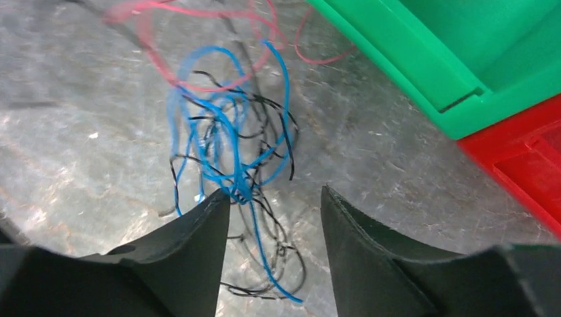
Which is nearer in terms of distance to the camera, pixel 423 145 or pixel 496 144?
pixel 496 144

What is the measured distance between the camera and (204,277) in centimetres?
9.9

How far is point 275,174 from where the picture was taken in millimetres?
194

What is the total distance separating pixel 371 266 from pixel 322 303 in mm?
146

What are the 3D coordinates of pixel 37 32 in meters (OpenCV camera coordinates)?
(-0.186, -0.096, 0.220)

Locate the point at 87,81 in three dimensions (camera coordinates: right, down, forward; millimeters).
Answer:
(-145, -57, 216)

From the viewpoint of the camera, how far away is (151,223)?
0.727ft

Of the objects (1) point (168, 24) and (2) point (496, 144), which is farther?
(1) point (168, 24)

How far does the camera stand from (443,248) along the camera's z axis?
177 mm

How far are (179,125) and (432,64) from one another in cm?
15.8

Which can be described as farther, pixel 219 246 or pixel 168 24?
pixel 168 24

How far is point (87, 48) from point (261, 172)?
0.16 m

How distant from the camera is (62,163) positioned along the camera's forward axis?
23.3cm

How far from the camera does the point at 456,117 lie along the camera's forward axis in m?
0.13

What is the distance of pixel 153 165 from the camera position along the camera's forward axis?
0.702ft

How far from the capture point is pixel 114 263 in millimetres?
46

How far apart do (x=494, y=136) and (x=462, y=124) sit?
13mm
